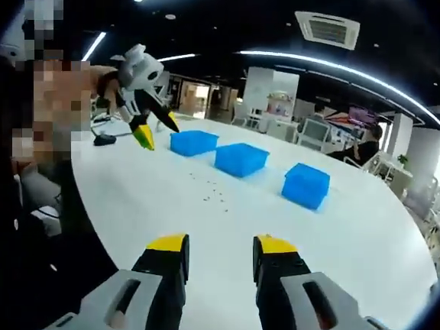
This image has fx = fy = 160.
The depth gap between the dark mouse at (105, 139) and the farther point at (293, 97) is 10 feet.
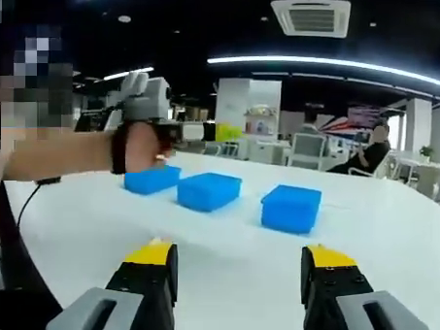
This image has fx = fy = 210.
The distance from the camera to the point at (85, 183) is 2 feet.
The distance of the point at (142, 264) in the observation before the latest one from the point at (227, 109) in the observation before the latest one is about 15 feet.
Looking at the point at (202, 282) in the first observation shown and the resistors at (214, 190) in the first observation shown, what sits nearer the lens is the point at (202, 282) in the first observation shown.
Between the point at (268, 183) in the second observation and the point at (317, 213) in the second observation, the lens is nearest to the point at (317, 213) in the second observation.
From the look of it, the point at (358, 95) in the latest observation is 13 feet from the camera.
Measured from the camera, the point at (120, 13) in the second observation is 7 feet away.
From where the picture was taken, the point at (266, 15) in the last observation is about 7 feet away.
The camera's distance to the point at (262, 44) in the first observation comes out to 9 feet.
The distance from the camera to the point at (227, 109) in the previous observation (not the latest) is 14 feet.
